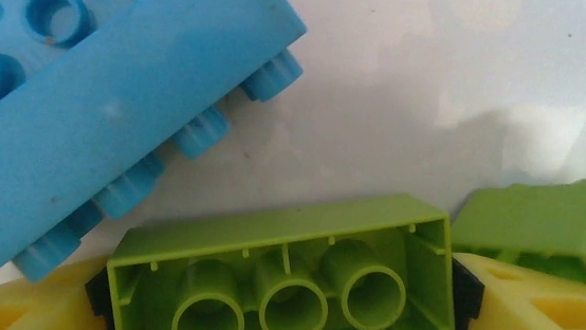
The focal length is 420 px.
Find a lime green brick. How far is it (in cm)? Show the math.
Pixel: (325, 289)
Endpoints: (113, 302), (451, 281)
Apparent span = √((451 − 113)² + (302 − 281)²) = 339 px
True span ≈ 6.3 cm
Depth = focal length × true span / apparent span = 420 × 6.3 / 339 = 7.8 cm
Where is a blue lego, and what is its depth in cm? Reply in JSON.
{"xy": [90, 49], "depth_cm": 6.2}
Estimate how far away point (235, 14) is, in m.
0.065
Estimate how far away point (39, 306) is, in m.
0.069
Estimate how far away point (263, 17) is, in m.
0.065
